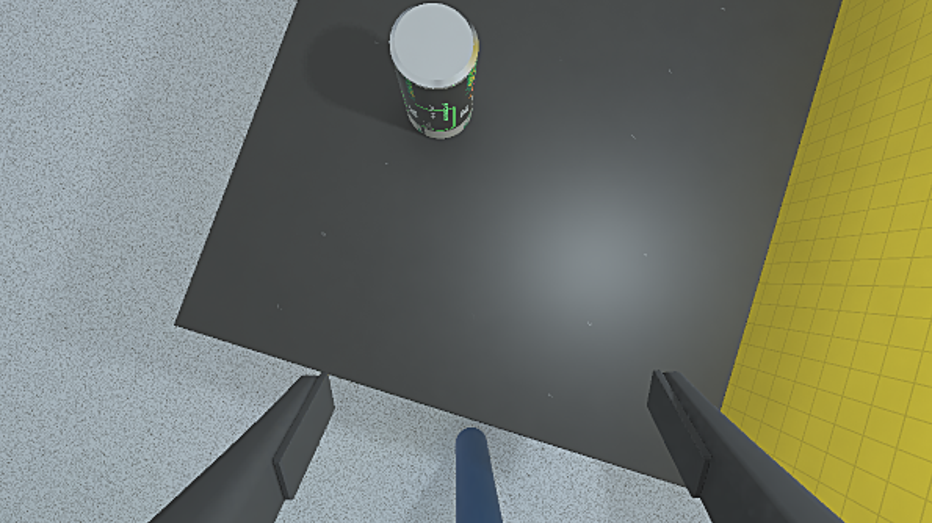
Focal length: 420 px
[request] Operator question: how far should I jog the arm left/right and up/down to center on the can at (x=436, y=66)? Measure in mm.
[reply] Left: 38 mm, then up: 80 mm
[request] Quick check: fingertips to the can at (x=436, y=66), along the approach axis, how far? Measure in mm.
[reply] About 253 mm
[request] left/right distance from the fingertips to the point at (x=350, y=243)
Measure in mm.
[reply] Left: 138 mm
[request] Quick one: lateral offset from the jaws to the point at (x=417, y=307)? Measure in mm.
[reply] Left: 71 mm
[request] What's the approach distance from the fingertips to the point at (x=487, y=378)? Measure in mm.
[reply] About 253 mm
